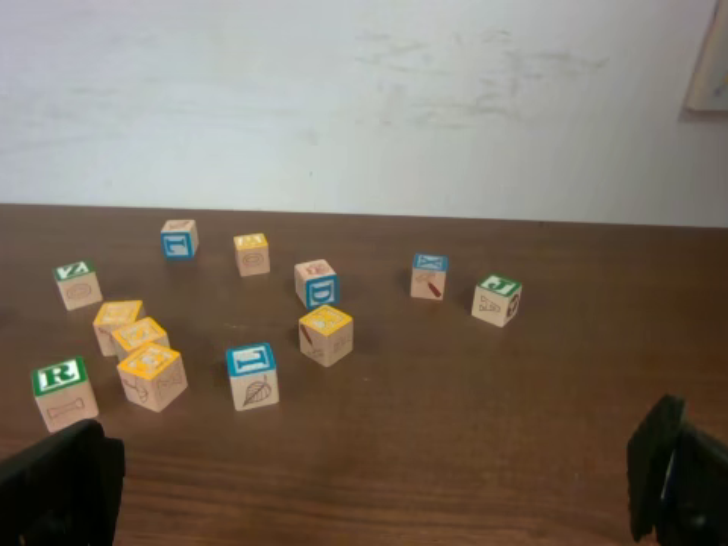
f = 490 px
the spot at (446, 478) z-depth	29 centimetres
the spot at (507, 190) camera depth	61 centimetres
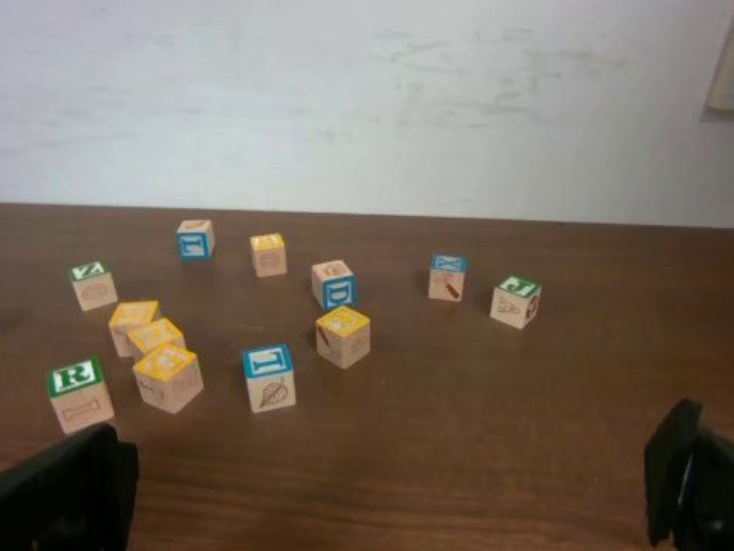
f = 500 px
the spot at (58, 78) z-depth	57 centimetres
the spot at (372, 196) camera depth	62 centimetres
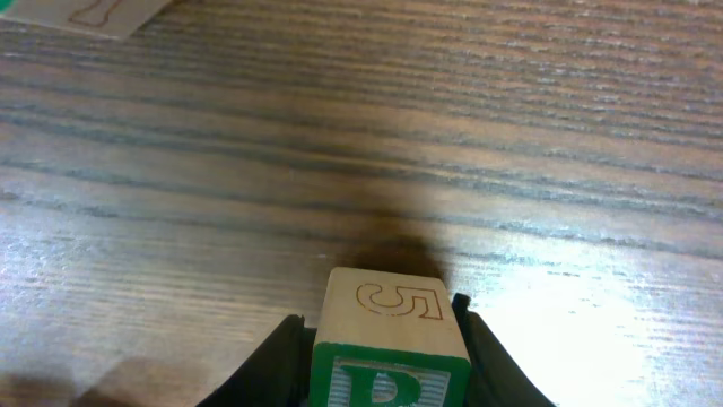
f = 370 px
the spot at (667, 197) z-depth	10 centimetres
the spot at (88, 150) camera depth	10 centimetres
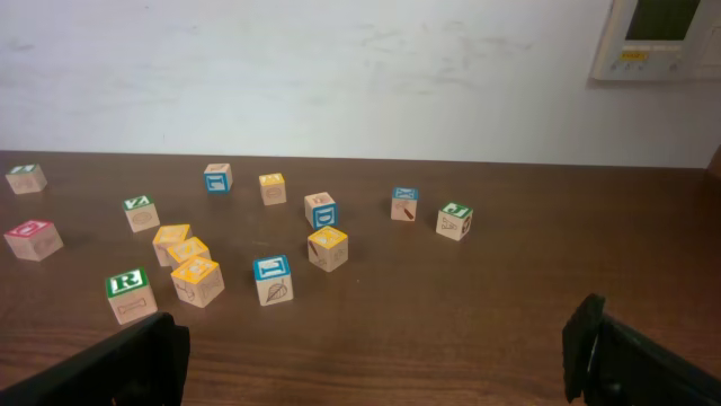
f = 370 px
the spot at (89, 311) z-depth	32 centimetres
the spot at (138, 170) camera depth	58 centimetres
